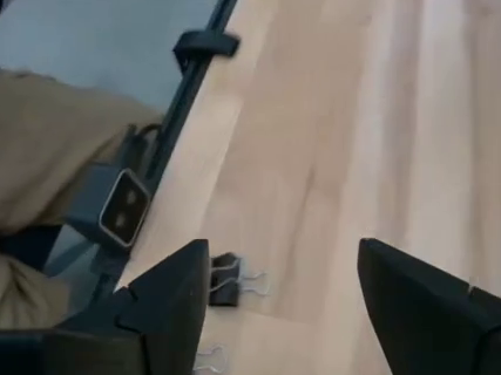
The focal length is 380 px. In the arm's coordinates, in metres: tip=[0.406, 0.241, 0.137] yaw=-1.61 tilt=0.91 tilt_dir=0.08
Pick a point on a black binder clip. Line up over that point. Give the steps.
Black binder clip: at (201, 45)
Where the gripper would land: (298, 337)
Offset right in the picture: about -0.071 m
Offset up in the picture: about 0.251 m
Picture right, in the arm's axes = (cos(yaw), sin(yaw)) = (cos(-1.61), sin(-1.61)) = (-0.039, -0.999)
Picture up, in the arm's axes = (-sin(yaw), cos(yaw)) = (0.999, -0.039)
Move = offset right * picture right + offset up * picture up = -0.071 * (-0.039, -0.999) + 0.251 * (0.999, -0.039) = (0.254, 0.061) m
New position = tip + move = (0.406, 0.241) + (0.254, 0.061) = (0.660, 0.302) m
Distance to move = sqrt(0.254^2 + 0.061^2) = 0.261 m
Lined up to begin with (within 0.02 m)? 0.261 >= 0.02, so no
